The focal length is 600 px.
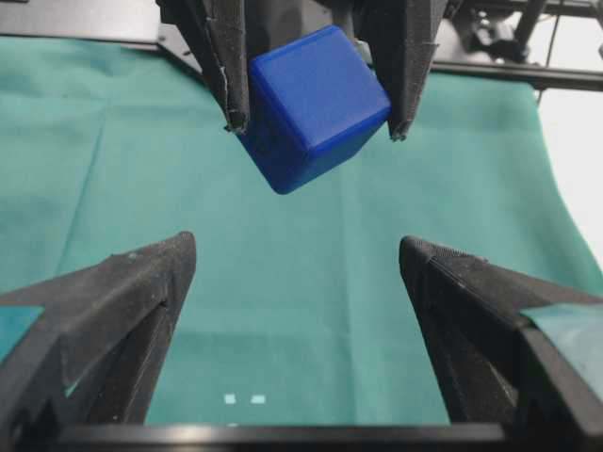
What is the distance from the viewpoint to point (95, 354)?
3.87 inches

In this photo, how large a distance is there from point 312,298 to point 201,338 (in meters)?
0.096

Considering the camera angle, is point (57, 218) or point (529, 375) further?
point (57, 218)

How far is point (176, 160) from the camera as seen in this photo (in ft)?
1.887

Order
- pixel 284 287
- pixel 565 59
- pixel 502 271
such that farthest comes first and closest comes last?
pixel 565 59 > pixel 284 287 > pixel 502 271

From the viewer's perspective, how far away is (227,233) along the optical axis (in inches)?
20.79

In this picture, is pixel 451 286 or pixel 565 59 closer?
pixel 451 286

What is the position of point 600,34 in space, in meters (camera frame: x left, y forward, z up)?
(-0.408, 0.785, 0.249)

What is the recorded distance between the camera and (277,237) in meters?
0.529

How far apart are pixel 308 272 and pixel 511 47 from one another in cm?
43.4

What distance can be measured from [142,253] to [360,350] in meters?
0.353

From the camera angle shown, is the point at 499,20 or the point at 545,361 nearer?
the point at 545,361

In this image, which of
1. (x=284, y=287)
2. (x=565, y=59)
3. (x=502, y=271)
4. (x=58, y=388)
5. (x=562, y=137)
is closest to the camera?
(x=58, y=388)

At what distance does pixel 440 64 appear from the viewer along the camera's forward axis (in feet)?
2.289

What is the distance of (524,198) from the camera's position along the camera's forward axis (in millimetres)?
587

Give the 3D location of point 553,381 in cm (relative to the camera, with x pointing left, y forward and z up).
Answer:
(-3.9, 8.8, -2.3)

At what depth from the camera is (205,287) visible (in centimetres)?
49.1

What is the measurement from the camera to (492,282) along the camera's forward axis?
118mm

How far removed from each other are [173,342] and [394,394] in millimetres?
171

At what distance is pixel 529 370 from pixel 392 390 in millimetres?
370

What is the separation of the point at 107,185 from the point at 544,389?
506 millimetres

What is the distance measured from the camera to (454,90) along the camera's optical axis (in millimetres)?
676

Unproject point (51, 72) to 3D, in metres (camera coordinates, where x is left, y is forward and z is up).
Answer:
(0.255, 0.635, 0.160)
